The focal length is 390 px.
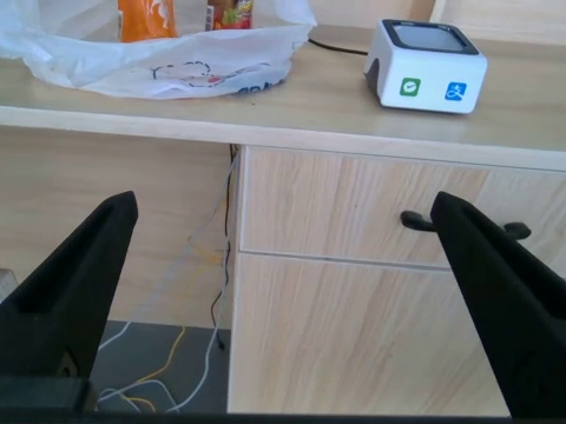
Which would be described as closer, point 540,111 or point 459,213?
point 459,213

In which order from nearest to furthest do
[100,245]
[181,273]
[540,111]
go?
[100,245], [540,111], [181,273]

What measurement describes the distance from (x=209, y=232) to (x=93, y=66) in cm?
69.9

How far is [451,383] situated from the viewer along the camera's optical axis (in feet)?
2.02

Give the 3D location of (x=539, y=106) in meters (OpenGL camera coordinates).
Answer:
(0.274, 0.113, -0.431)

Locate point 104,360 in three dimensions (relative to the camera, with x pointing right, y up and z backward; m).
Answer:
(-0.540, -0.451, -1.116)

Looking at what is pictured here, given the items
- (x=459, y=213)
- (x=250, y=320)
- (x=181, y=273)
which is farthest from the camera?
(x=181, y=273)

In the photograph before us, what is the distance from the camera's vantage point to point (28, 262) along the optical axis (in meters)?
1.10

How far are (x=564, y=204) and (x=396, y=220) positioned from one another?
164mm

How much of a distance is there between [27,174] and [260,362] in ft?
2.49

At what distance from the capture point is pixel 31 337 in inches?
2.73

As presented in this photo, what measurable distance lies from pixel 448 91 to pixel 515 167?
9.7cm

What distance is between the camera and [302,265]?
460 mm

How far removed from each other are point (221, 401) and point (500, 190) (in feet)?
3.17

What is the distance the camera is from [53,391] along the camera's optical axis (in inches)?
2.38

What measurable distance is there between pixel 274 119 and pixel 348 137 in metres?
0.07

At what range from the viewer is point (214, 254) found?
1.05 metres

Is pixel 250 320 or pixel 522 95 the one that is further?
pixel 250 320

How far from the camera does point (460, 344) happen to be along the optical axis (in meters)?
0.56

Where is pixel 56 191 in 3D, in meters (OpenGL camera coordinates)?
(-0.579, 0.052, -0.943)

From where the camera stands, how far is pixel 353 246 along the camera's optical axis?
0.44 meters

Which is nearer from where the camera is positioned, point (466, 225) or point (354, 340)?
point (466, 225)

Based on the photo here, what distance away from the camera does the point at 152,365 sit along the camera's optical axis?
1.12 meters
